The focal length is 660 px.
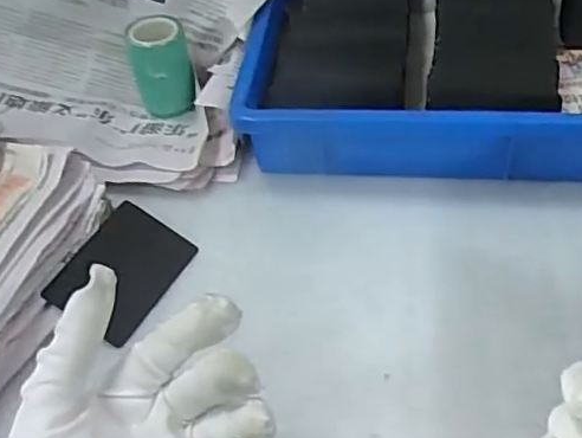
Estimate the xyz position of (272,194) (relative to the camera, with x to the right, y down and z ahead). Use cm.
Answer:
(-1.3, -1.7, 45.1)

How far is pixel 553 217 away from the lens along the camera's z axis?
419 mm

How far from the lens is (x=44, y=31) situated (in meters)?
0.52

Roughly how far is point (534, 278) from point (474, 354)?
64mm

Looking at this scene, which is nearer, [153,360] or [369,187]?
[153,360]

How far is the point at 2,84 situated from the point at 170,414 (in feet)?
1.07

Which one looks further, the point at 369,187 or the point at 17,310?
the point at 369,187

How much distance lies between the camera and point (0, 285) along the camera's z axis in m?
0.36

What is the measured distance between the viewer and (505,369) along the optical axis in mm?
363

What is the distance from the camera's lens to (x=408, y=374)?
1.190 feet

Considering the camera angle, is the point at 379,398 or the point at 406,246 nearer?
the point at 379,398

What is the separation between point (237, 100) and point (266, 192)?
0.215 ft

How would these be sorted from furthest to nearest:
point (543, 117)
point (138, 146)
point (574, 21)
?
point (574, 21), point (138, 146), point (543, 117)

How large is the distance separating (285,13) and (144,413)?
388 millimetres

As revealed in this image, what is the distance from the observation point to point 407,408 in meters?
0.35

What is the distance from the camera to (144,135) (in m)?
0.49

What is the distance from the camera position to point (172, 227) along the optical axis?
42.9 centimetres

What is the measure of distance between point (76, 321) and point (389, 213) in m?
0.23

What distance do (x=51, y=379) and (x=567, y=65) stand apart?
45.2 centimetres

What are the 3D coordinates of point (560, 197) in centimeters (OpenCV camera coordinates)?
(17.4, -1.4, 42.5)

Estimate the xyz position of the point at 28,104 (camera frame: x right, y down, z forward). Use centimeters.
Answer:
(-19.4, -8.5, 49.0)

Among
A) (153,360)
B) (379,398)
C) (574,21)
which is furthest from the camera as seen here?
(574,21)

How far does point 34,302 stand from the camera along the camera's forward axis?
37.6cm
